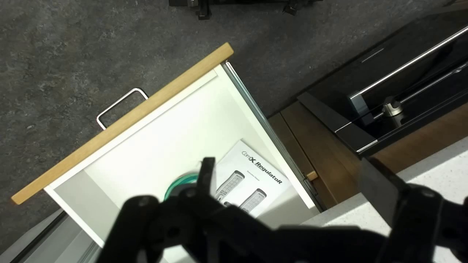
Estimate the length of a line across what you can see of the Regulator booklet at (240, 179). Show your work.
True size: about 14.6 cm
Endpoints: (219, 162), (270, 203)
Size in pixels = sqrt((270 - 219)^2 + (203 - 162)^2) = 65 px
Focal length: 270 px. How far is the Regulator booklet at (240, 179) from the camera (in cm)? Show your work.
Depth = focal length * true size / size in pixels = 270 * 14.6 / 65 = 60.6 cm
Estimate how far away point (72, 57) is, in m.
1.27
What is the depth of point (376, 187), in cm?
14.1
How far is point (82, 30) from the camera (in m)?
1.22
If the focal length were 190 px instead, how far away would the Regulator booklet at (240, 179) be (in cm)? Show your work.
Depth = focal length * true size / size in pixels = 190 * 14.6 / 65 = 42.7 cm
